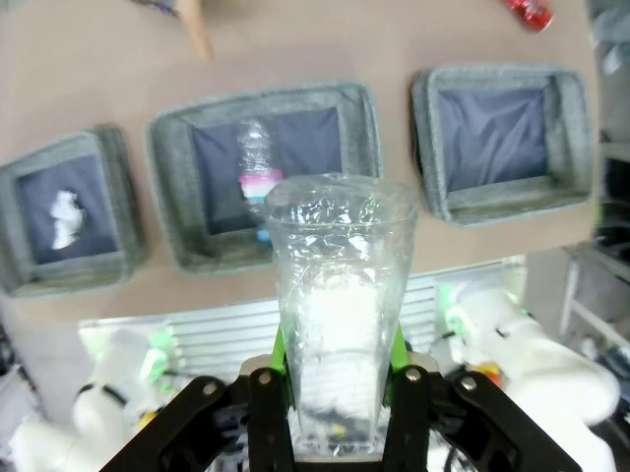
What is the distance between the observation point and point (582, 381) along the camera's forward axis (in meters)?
0.412

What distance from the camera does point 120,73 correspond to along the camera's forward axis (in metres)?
0.431

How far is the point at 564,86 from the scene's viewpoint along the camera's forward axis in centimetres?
42.6

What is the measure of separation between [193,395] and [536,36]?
68.0 cm

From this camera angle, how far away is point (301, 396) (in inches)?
4.35

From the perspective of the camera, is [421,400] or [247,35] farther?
[247,35]

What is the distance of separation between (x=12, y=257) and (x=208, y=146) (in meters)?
0.421

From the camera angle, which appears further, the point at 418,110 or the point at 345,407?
the point at 418,110

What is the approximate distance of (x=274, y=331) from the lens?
74.2 centimetres

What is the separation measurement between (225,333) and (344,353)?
684mm

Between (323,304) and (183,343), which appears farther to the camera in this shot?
(183,343)

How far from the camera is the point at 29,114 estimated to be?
0.425 m

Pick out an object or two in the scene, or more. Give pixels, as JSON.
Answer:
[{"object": "crushed clear bottle", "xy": [258, 152]}]

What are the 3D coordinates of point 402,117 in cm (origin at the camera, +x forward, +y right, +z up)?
(49.2, 12.3, 18.1)

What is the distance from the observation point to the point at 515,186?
1.742 ft

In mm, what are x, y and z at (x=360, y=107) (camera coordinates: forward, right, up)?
(450, 57, 177)

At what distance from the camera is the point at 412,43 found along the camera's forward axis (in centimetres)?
45.8

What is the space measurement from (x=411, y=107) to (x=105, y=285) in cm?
51.3
